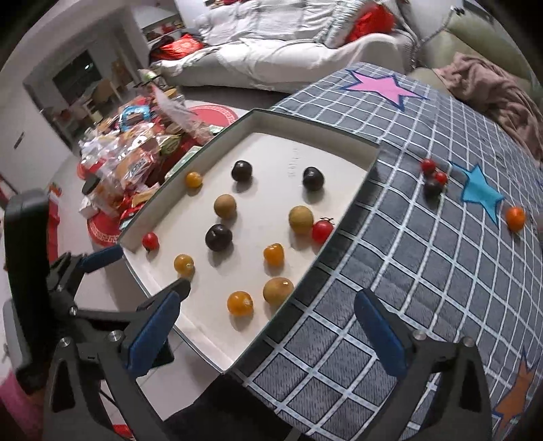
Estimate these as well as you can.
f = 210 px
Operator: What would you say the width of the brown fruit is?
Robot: Probably around 26 millimeters.
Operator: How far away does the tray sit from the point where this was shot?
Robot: 178 millimeters, roughly.
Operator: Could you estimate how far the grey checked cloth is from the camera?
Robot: The camera is 171 millimeters from the grey checked cloth.
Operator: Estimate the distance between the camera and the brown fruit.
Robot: 166 millimeters, roughly.
